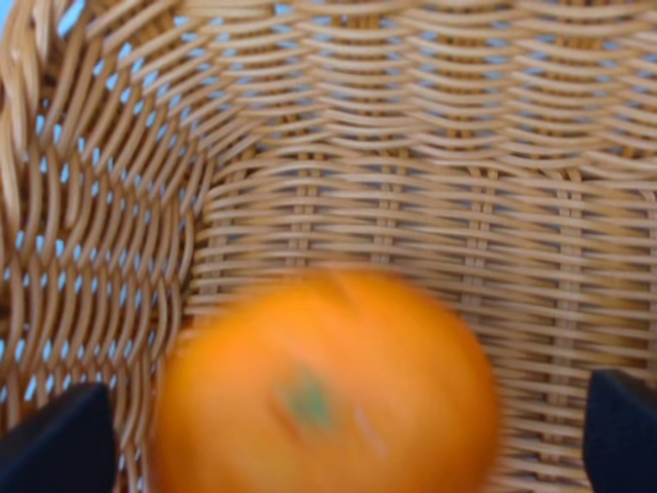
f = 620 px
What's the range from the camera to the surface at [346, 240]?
7.9 in

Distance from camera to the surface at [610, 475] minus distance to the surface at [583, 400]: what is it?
-2.9 in

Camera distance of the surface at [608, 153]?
7.5 in

